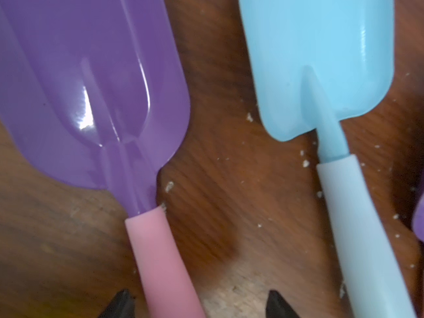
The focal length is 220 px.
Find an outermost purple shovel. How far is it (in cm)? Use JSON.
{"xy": [72, 68], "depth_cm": 9.0}
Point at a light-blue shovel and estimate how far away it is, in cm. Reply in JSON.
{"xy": [317, 42], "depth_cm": 10.8}
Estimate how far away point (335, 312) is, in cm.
12.7
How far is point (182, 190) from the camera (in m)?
0.11
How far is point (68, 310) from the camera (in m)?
0.10
